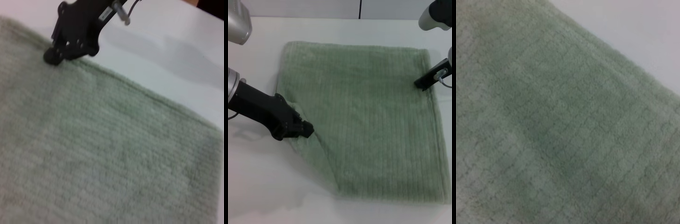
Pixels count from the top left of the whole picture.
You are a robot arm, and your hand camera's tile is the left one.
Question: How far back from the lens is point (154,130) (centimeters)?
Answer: 37.7

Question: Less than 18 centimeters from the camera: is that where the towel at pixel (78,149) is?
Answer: Nope

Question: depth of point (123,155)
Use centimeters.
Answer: 33.5

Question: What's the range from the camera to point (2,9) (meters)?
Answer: 0.446

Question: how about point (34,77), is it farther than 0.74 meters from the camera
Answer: Nope

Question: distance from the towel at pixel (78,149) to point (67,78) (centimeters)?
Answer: 11.3

